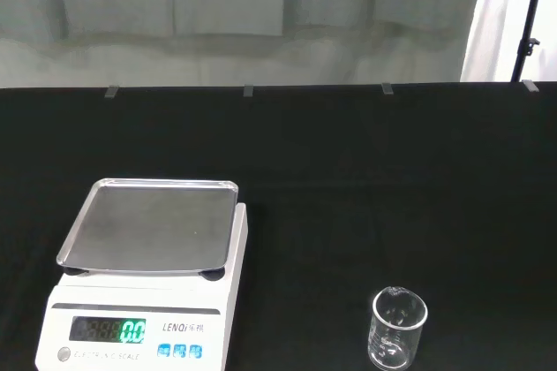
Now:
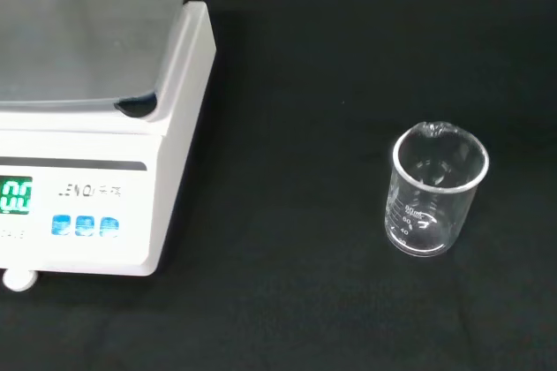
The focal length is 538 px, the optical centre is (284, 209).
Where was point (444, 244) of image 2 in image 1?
[406, 362]
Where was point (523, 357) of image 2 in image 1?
out of view
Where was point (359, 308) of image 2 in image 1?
out of view
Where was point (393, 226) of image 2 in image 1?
[374, 351]
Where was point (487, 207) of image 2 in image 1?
[431, 340]
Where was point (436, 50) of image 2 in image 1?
[393, 234]
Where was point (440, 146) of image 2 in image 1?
[399, 300]
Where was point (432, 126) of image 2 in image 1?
[394, 289]
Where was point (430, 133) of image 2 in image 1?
[393, 293]
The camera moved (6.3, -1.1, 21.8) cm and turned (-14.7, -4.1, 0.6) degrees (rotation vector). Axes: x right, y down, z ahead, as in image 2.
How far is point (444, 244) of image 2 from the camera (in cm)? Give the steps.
In image 1: (406, 362)
Lens distortion: small
Corrected for the turn = (406, 362) rotated by (14.7, 4.1, -0.6) degrees = (443, 220)
Shift in y = 220 - 244 = -24 px
Pixels from centre = 220 - 209 = 11 px
Depth = (focal length * move down - pixels from centre * move ahead) / shift = (538 * (-1.1) - 11 * 21.8) / (-24) = (-591.8 - 239.8) / (-24) = -831.6 / (-24) = 34.6 cm
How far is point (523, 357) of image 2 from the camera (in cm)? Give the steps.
In image 1: out of view, so can't triangulate
Depth ~ 31.8 cm
